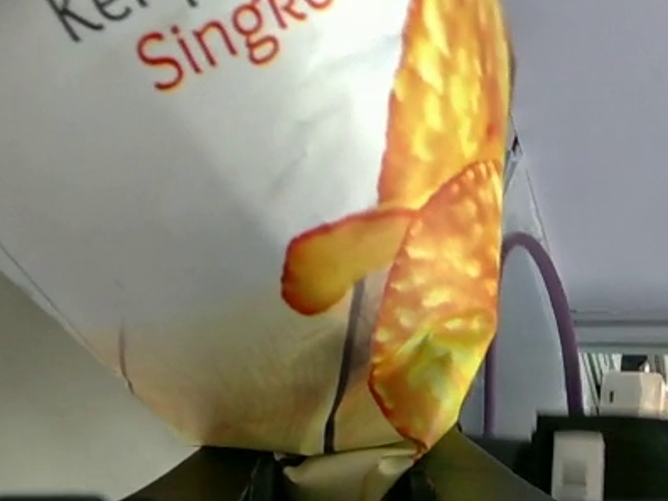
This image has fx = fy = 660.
Operator: Estimate the camera's range to point 316,258. Report lengths in centimetres.
Robot: 7.8
Operator: What's the distance to point 363,223 from the camera position in centimetres?
Robot: 7.7
Operator: How far back from the lens is point 100,267 in centimetres?
Robot: 8.0
Operator: Give the depth of point 457,343 relative to the camera. Report lengths in centimetres.
Robot: 8.6
Operator: What depth would a depth sensor at the camera report for point 269,108 in centimetres?
Robot: 7.1
Operator: Point 323,262 is less than 4.6 centimetres from camera, true? Return a boolean.
Robot: false
Operator: Compute the depth of point 233,365 in camera coordinates. Report lengths in centimetres.
Robot: 8.4
